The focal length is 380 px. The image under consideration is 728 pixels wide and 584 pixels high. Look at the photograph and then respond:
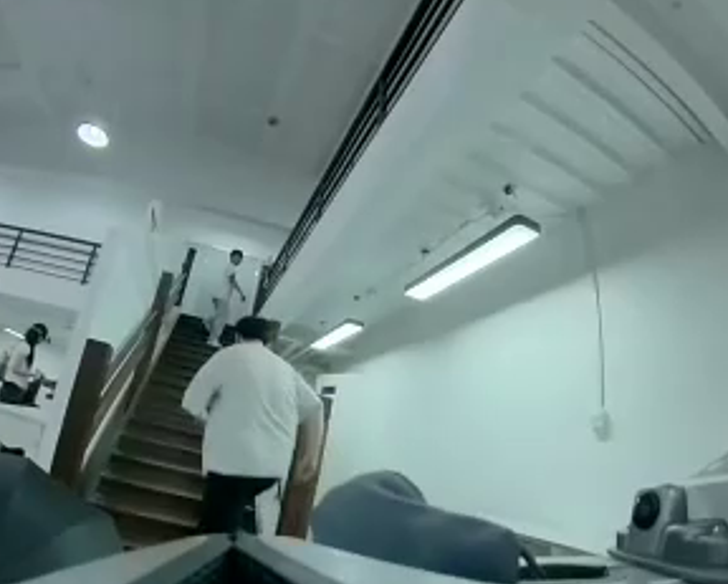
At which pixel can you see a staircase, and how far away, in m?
(147, 428), 2.731 m

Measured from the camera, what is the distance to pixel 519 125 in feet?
6.606

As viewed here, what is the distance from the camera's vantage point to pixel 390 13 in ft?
14.719

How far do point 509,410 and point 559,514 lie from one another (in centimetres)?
78.1

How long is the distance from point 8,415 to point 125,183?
19.950 feet

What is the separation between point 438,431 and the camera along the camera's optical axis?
317.6 centimetres

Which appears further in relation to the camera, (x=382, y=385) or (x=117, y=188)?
(x=117, y=188)

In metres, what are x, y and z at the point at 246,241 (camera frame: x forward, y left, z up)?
(7.065, 2.170, 1.004)

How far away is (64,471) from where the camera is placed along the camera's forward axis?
1.459m

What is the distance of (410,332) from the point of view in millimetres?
4041

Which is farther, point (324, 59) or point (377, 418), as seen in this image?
point (324, 59)

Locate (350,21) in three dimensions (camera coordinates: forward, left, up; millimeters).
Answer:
(4574, -23, 3427)

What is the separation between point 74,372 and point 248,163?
5.731 m

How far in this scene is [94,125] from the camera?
4880 mm

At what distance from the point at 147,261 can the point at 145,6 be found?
369.9 cm

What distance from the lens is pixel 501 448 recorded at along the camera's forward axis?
2.547 metres

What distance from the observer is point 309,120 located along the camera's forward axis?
5896 millimetres
